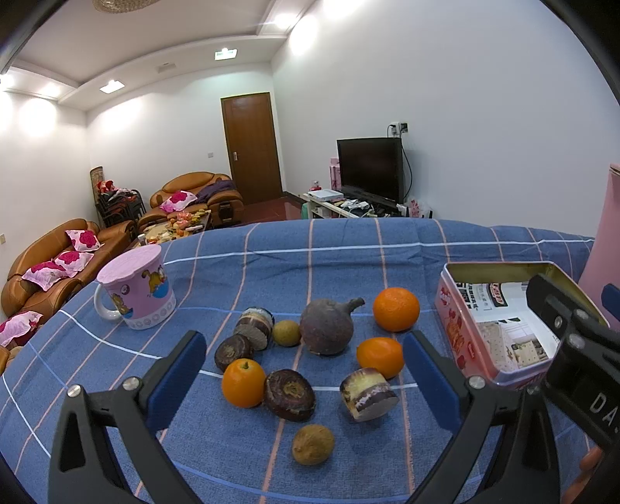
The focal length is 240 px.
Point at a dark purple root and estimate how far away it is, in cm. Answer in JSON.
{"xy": [328, 326], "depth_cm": 18.4}
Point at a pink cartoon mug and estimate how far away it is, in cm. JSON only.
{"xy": [136, 293], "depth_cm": 23.0}
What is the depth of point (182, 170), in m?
3.471
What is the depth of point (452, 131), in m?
0.983
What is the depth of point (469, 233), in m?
0.266
